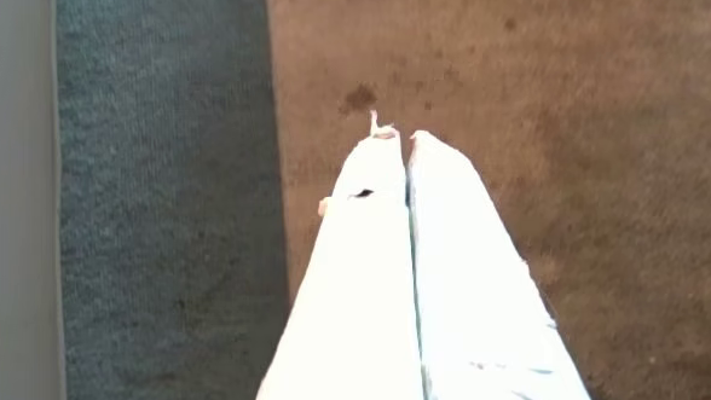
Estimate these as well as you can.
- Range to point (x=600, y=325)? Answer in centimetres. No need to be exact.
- Roughly 61 centimetres.
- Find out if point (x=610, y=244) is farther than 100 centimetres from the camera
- No
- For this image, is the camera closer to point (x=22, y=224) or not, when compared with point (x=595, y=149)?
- Yes
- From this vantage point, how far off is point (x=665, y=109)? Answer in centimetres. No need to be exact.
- About 63 centimetres.
